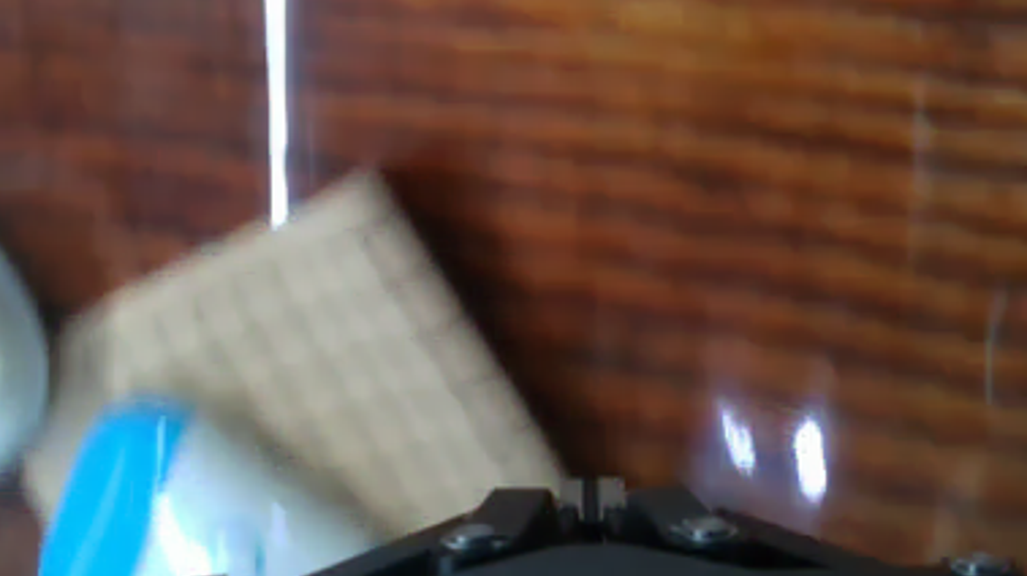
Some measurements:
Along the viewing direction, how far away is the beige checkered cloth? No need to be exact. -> Roughly 0.48 m
